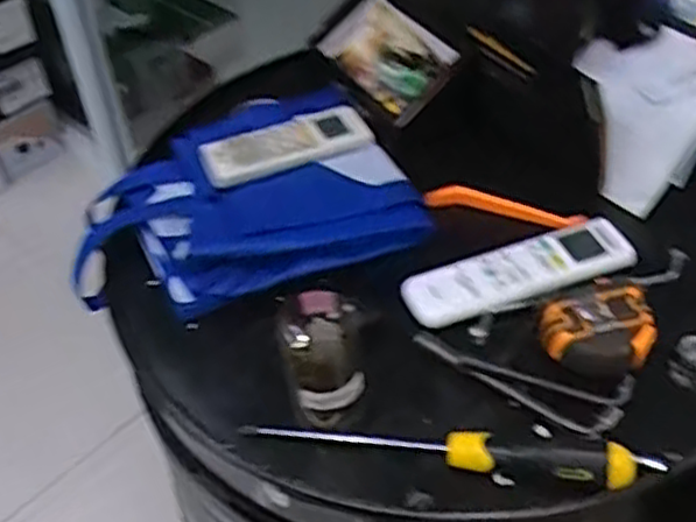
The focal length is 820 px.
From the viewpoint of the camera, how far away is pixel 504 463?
1.732 ft

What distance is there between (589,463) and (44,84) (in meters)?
1.992

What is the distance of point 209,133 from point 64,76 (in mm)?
1580

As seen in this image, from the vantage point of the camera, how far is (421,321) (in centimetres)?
61.1

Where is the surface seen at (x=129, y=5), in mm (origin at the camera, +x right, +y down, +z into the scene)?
(-644, -756, 2386)

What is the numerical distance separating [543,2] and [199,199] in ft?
1.134

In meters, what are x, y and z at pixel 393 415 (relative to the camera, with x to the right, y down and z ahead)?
(0.031, 0.106, 0.562)

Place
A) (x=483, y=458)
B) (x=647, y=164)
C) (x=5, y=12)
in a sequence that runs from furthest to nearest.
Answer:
1. (x=5, y=12)
2. (x=647, y=164)
3. (x=483, y=458)

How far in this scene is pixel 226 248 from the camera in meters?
0.643

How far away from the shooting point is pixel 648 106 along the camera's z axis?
0.668m

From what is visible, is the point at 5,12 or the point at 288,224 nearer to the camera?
the point at 288,224

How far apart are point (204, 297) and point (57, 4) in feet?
4.641

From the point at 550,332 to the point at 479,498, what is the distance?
12.8cm

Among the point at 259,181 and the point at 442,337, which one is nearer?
the point at 442,337

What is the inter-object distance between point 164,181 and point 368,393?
301mm

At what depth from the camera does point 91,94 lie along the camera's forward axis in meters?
2.250

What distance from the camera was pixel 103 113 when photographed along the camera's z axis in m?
2.310

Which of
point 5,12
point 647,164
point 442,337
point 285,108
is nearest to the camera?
point 442,337

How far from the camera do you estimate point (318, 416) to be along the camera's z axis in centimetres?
55.6

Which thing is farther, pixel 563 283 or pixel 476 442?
pixel 563 283

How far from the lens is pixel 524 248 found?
65.1cm

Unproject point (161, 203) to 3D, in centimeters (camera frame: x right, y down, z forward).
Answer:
(-16.7, -5.2, 72.5)

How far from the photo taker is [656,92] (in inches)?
26.29
